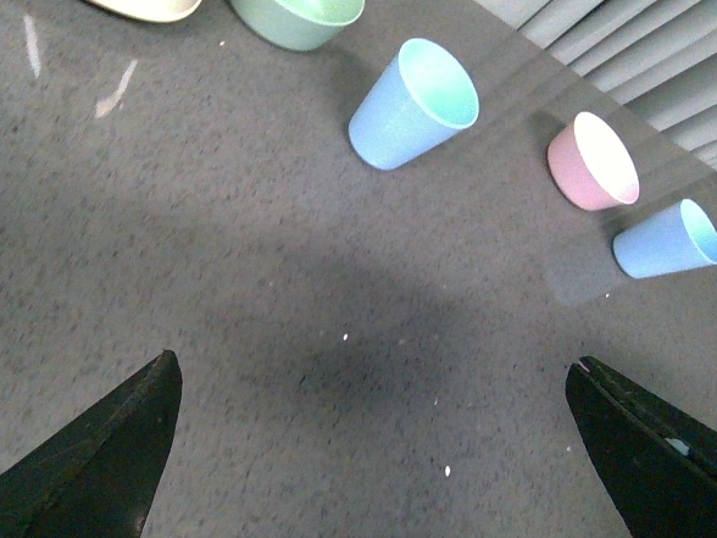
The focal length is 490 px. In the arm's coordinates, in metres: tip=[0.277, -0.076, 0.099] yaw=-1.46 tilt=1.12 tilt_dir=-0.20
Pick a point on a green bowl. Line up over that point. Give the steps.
Green bowl: at (276, 12)
Spot straight below the gripper: (139, 464)
Gap right in the picture ≈ 0.025 m
Gap up in the picture ≈ 0.307 m
Picture right, in the arm's axes = (cos(yaw), sin(yaw)) = (cos(-1.46), sin(-1.46)) = (0.111, -0.994)
Picture up, in the arm's axes = (-sin(yaw), cos(yaw)) = (0.994, 0.111)
Move = gap right × picture right + gap up × picture up = 0.025 × (0.111, -0.994) + 0.307 × (0.994, 0.111) = (0.308, 0.009) m
Target = tip + move = (0.277, -0.076) + (0.308, 0.009) = (0.585, -0.067) m
Distance to move = √(0.308² + 0.009²) = 0.308 m
Lined up before moving (within 0.02 m)? 0.308 ≥ 0.02, so no
